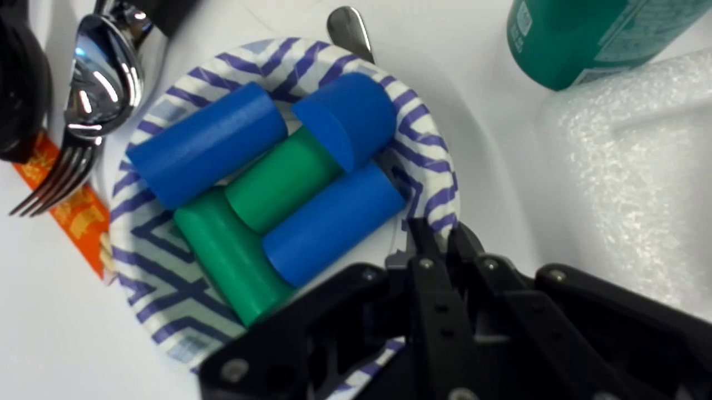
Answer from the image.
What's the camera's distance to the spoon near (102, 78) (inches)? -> About 8.1 in from the camera.
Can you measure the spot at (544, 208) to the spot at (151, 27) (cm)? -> Looks like 21.5 cm.
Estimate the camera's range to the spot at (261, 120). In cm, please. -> Roughly 16.7 cm from the viewpoint.
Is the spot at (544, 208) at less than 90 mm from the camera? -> No
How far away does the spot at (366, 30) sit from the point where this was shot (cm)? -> Close to 21.5 cm.
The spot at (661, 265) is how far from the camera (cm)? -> Roughly 15.6 cm.
